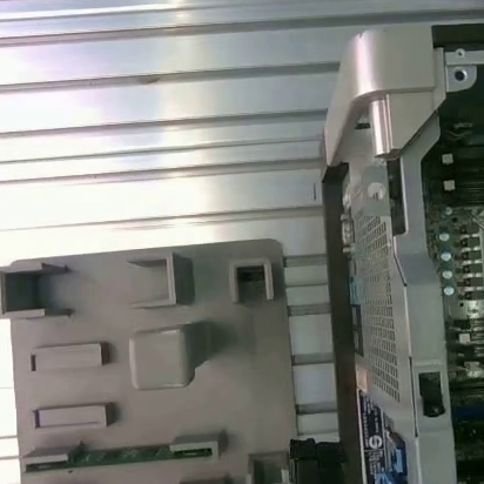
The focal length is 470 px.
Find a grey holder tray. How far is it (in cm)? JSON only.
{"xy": [114, 283], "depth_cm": 36.5}
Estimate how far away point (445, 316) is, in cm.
36.0
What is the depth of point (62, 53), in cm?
37.8
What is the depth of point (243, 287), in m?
0.356
